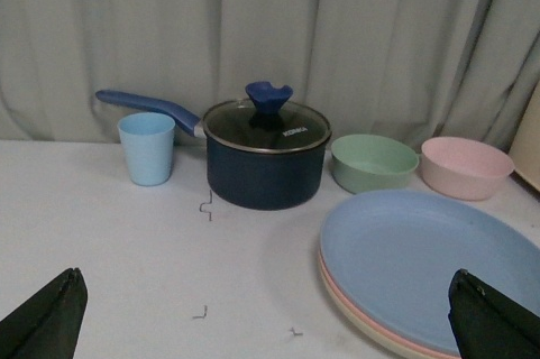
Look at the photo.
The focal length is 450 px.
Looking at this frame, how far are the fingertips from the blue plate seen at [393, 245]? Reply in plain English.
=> The gap between the jaw tips and the blue plate is about 17.4 in.
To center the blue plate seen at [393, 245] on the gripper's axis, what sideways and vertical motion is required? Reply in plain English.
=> The in-plane displacement from the gripper axis to the blue plate seen at [393, 245] amounts to 7.4 in to the right and 9.6 in down.
